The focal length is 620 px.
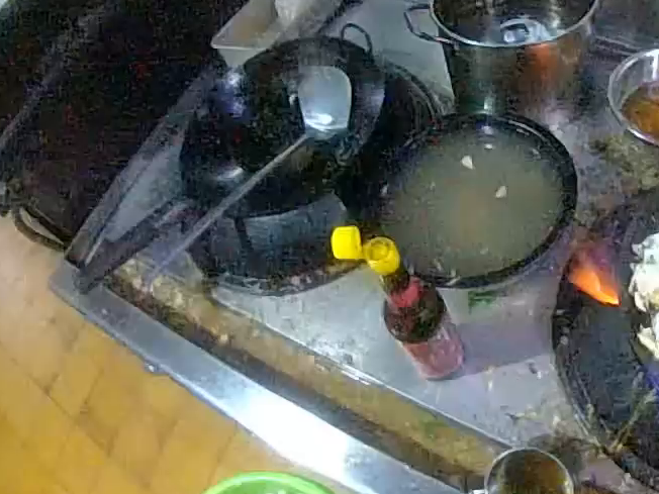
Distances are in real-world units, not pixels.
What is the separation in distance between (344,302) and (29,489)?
1649mm

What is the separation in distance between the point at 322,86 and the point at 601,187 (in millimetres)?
482

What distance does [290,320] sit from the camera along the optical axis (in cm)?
93.9

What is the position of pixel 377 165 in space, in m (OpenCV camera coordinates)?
(0.068, -0.120, 0.932)

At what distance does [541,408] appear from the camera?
72.6 cm

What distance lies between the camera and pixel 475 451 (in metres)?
0.767

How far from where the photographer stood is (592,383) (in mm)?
691

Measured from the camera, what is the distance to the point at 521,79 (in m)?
0.919

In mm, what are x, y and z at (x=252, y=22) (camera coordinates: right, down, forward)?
(-185, -452, 1216)

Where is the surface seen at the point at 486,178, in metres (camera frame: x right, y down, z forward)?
(0.210, -0.096, 0.833)

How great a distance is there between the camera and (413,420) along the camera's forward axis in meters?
0.827

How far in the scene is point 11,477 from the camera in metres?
1.963

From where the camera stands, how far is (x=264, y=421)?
2.807ft

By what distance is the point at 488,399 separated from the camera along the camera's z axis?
75.8 cm
